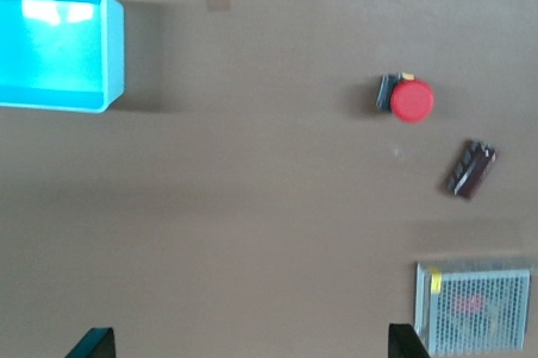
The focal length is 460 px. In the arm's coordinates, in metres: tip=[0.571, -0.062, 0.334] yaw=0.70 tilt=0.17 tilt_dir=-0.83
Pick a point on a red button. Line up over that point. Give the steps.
Red button: pixel (411, 98)
Going straight down, the gripper lands at: (271, 140)
Offset right in the picture: about 0.126 m
Offset up in the picture: about 0.051 m
Picture right, in the arm's axes = (cos(yaw), sin(yaw)) = (cos(0.70), sin(0.70)) = (0.765, 0.644)
Picture up, in the arm's axes = (-sin(yaw), cos(yaw)) = (-0.644, 0.765)
Move = offset right * picture right + offset up * picture up = 0.126 * (0.765, 0.644) + 0.051 * (-0.644, 0.765) = (0.064, 0.120) m
New position = tip + move = (0.571, -0.062) + (0.064, 0.120) = (0.635, 0.058) m
Distance to move = sqrt(0.064^2 + 0.120^2) = 0.136 m
Lined up to begin with (within 0.02 m)? 0.136 >= 0.02, so no
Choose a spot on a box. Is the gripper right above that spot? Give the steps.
Box: pixel (22, 43)
Going straight down, the gripper lands at: (271, 140)
Offset right in the picture: about -0.249 m
Offset up in the picture: about 0.106 m
Picture right, in the arm's axes = (cos(yaw), sin(yaw)) = (cos(0.70), sin(0.70)) = (0.765, 0.644)
Picture up, in the arm's axes = (-sin(yaw), cos(yaw)) = (-0.644, 0.765)
Move = offset right * picture right + offset up * picture up = -0.249 * (0.765, 0.644) + 0.106 * (-0.644, 0.765) = (-0.259, -0.079) m
New position = tip + move = (0.571, -0.062) + (-0.259, -0.079) = (0.312, -0.141) m
Distance to move = sqrt((-0.259)^2 + (-0.079)^2) = 0.271 m
Lined up (within 0.02 m)? 0.271 >= 0.02, so no
